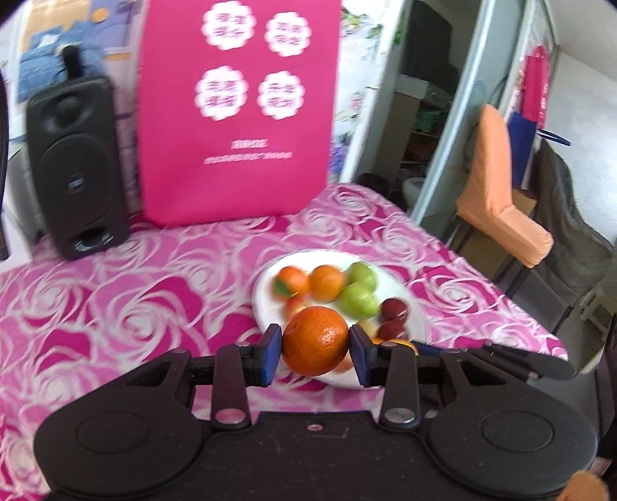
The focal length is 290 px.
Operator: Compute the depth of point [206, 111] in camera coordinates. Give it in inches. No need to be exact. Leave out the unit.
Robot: 12
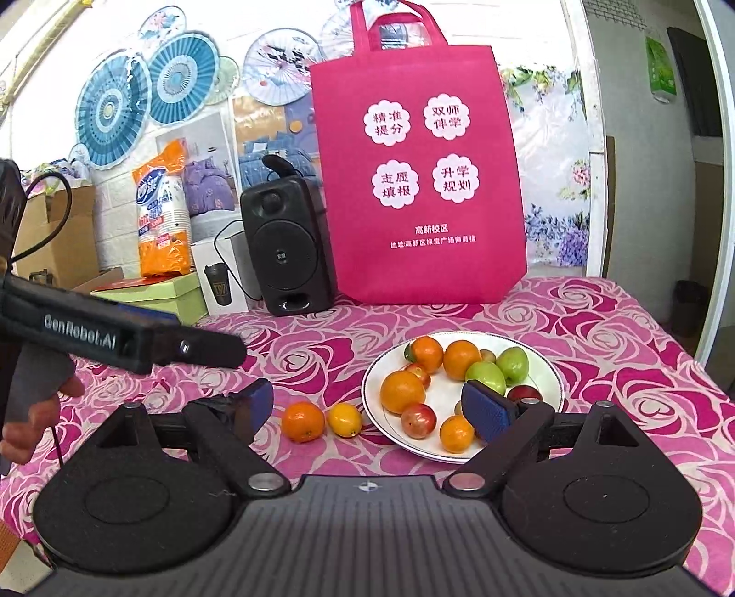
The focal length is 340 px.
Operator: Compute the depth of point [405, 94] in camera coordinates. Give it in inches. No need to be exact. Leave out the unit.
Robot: 18
